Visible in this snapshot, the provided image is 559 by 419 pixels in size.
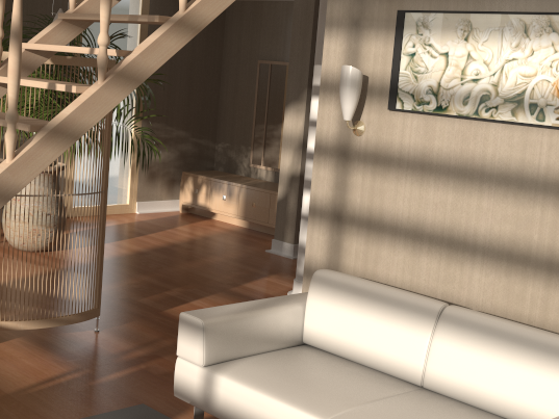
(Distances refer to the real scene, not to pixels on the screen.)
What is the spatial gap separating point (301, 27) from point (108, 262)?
263 centimetres

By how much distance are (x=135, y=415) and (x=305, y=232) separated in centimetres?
333

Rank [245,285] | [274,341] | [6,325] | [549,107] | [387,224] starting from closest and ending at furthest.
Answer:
[549,107] → [274,341] → [387,224] → [6,325] → [245,285]

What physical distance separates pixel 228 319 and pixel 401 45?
1.58 m

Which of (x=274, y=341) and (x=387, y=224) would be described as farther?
(x=387, y=224)

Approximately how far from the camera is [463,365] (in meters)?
3.77

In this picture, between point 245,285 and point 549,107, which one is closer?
point 549,107

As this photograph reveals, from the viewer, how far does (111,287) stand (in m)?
6.66

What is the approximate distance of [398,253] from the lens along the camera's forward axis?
459 centimetres

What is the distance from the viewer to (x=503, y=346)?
368 cm

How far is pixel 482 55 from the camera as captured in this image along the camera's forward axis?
13.7 ft

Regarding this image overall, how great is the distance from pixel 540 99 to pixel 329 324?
1.37m

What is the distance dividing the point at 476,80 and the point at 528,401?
146cm

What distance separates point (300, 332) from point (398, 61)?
1.39 meters

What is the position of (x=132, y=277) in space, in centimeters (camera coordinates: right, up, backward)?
(-112, -51, -702)

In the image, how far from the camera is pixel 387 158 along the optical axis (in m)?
4.60

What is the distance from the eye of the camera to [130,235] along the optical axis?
8.63m

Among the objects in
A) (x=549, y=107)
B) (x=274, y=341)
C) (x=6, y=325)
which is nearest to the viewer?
(x=549, y=107)

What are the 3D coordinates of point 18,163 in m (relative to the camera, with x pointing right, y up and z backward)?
(-1.06, 0.19, -3.70)

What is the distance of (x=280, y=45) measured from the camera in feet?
31.9

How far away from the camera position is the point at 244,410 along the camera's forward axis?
3.78 metres

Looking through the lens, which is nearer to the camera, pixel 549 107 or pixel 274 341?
pixel 549 107

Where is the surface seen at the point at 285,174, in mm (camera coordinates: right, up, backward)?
(54, 318, -8267)
